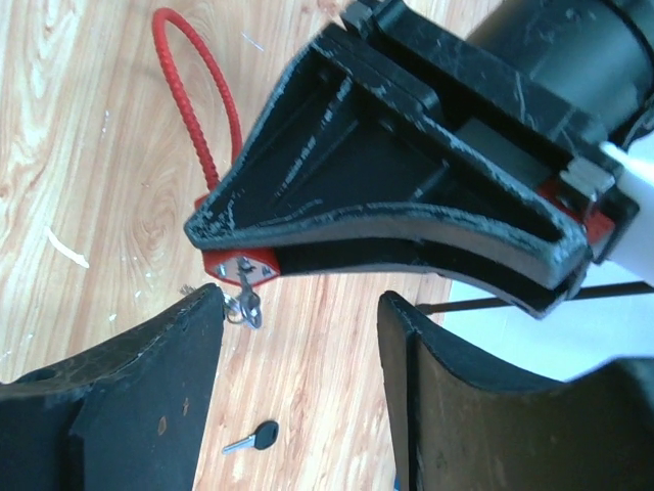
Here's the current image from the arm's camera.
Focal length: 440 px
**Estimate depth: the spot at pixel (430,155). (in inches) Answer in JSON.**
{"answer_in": 4.7}

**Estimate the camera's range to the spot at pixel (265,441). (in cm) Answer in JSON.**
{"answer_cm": 41.7}

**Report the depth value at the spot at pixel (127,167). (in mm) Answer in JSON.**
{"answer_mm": 268}

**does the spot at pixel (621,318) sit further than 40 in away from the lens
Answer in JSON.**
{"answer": false}

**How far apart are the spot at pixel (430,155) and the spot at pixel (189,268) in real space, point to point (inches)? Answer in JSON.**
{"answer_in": 9.4}

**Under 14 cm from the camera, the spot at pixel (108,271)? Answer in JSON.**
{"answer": false}

